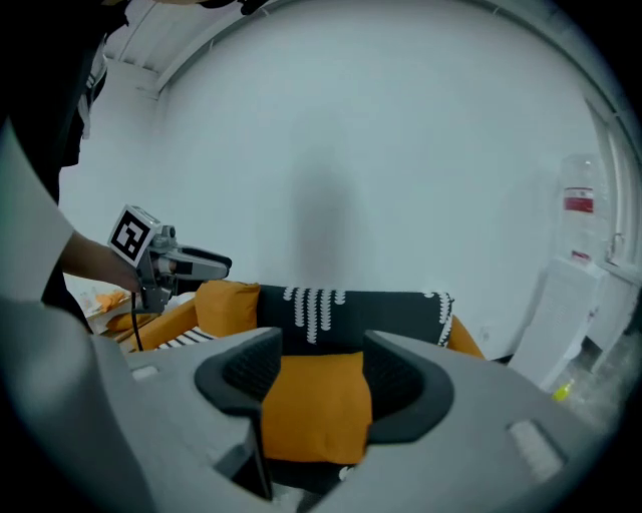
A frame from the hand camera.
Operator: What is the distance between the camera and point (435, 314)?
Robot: Around 521 millimeters
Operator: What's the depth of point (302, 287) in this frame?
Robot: Around 773 millimeters
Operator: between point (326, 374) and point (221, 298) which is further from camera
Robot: Point (221, 298)
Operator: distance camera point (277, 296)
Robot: Around 766 millimeters
